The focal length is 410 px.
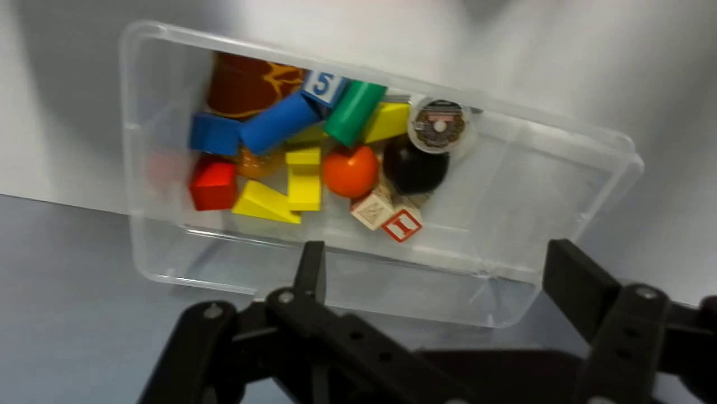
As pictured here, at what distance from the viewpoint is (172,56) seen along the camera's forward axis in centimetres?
27.4

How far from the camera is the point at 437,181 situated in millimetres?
360

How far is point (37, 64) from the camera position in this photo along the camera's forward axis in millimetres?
347

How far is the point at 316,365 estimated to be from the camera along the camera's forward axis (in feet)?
0.313

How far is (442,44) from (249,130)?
177 mm

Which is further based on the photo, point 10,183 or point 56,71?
point 10,183

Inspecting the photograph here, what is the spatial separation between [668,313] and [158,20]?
37.5cm

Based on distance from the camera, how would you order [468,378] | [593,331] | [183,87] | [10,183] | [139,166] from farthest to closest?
[10,183]
[183,87]
[139,166]
[593,331]
[468,378]

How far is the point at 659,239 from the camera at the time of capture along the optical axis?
0.495 metres

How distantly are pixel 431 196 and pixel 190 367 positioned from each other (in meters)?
0.350

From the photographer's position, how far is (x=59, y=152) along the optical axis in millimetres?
393

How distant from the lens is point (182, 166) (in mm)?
340

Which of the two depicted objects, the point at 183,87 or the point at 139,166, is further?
the point at 183,87

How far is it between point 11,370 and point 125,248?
0.432ft

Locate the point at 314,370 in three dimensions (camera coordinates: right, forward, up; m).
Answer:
(-0.011, 0.097, -0.039)

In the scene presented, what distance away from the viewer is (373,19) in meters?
0.336

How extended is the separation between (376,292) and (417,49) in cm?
24.2

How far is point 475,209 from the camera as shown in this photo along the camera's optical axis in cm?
44.5

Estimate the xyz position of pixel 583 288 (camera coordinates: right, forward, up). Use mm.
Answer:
(71, 132, -27)

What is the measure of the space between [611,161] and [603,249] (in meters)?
0.131

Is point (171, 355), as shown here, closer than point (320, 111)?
Yes

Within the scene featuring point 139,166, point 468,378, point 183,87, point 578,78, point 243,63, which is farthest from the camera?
point 578,78

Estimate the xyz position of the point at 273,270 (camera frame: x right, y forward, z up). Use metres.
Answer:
(-0.086, 0.400, -0.064)
